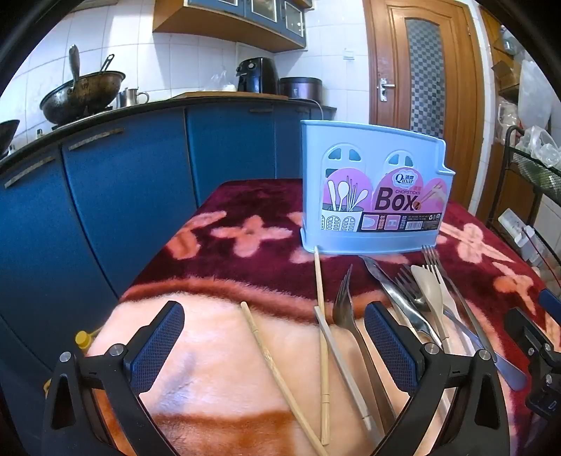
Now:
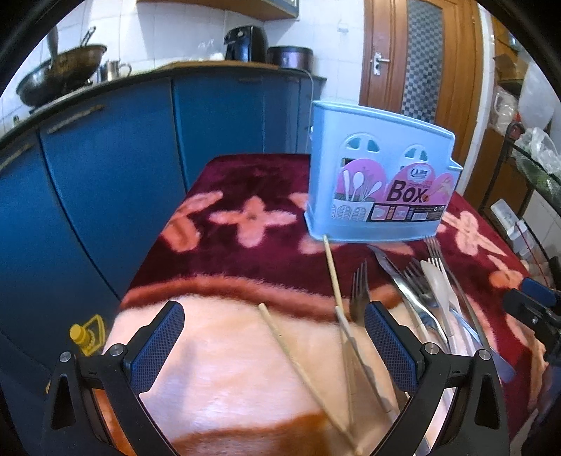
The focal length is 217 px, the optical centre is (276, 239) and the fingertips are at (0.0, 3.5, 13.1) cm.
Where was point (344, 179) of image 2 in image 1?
[330, 190]
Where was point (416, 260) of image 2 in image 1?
[408, 266]
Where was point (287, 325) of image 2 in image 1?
[267, 323]
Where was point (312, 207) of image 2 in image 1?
[305, 221]
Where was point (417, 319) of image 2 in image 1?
[407, 323]
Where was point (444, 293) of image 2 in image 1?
[437, 298]
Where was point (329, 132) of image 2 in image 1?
[311, 146]
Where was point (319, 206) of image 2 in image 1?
[309, 217]
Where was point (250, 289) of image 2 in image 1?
[236, 290]
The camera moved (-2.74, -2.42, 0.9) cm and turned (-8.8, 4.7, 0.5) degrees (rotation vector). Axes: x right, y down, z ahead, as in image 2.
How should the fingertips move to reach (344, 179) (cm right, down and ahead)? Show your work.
In image 1: (330, 190)
Lens distortion: too large to triangulate
Depth by eye ≈ 18.7 cm
Right of the camera ≈ 6.3 cm
Down from the camera ≈ -5.5 cm
From the fingertips = (right, down, depth) − fingertips = (6.3, -5.5, 18.7) − (0.0, 3.5, 13.1) = (6.3, -9.0, 5.6) cm
Would closing now pinch that exact spot? no
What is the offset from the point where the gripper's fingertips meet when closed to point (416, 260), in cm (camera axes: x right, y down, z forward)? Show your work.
In image 1: (408, 266)
Lens distortion: too large to triangulate
Depth by eye ≈ 18.3 cm
Right of the camera ≈ 14.0 cm
Down from the camera ≈ 2.0 cm
From the fingertips = (right, down, depth) − fingertips = (14.0, 2.0, 18.3) − (0.0, 3.5, 13.1) = (14.0, -1.5, 5.2) cm
Would closing now pinch that exact spot? no
